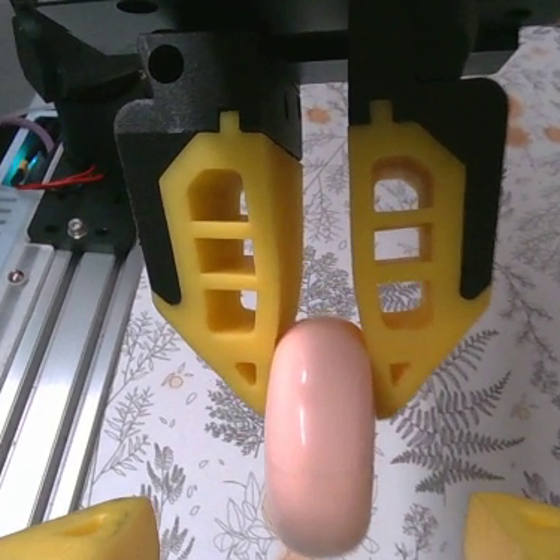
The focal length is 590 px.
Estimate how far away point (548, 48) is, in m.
0.575
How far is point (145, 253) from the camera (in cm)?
11.0
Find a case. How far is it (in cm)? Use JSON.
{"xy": [320, 435], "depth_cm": 10.1}
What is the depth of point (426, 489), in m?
0.311
